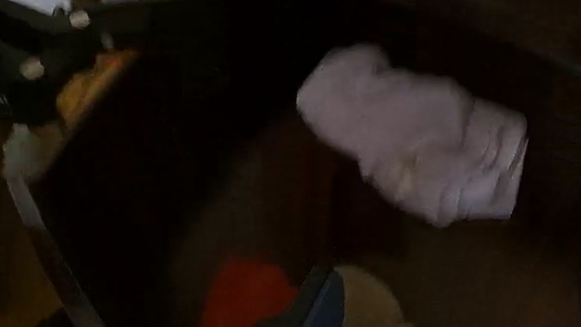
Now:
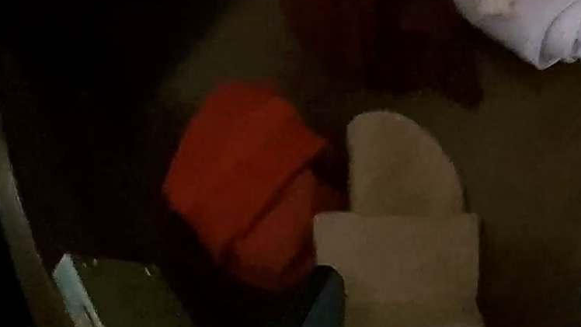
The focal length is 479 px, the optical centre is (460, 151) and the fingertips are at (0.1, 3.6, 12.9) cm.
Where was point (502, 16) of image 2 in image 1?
[410, 196]
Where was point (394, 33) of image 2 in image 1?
[344, 218]
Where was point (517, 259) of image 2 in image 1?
out of view
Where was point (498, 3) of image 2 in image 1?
[407, 188]
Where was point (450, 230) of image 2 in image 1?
out of view
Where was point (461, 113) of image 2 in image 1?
[394, 263]
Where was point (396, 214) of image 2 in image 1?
out of view
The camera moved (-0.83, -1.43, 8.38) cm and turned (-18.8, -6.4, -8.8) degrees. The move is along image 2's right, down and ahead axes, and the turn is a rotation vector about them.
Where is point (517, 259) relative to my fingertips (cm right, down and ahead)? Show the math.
Match in image 1: out of view, so can't triangulate
Estimated depth ≈ 14.9 cm
Right of the camera = (x − centre x) × depth / focal length = (517 − 460) × 14.9 / 479 = 1.8 cm
Down from the camera = (y − centre y) × depth / focal length = (259 − 151) × 14.9 / 479 = 3.4 cm
From the fingertips = (right, down, depth) − fingertips = (1.8, 3.4, 14.9) − (0.1, 3.6, 12.9) = (1.7, -0.2, 2.0) cm
Between the fingers? no
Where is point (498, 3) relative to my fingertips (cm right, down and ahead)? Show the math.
Match in image 1: (407, 188)
Lens distortion: small
Corrected for the turn = (407, 188) rotated by (18.8, 6.4, 8.8) degrees = (467, 24)
Parallax in x = 467 − 498 = -31 px
Pixels from centre = 467 − 460 = 7 px
Depth = (focal length × move right − pixels from centre × move ahead) / parallax = (479 × (-0.83) − 7 × 8.38) / (-31) = (-397.57 − 58.66) / (-31) = -456.23 / (-31) = 14.7 cm
Right of the camera ≈ 1.2 cm
Down from the camera ≈ -4.7 cm
From the fingertips = (right, down, depth) − fingertips = (1.2, -4.7, 14.7) − (0.1, 3.6, 12.9) = (1.1, -8.3, 1.8) cm
Between the fingers? no
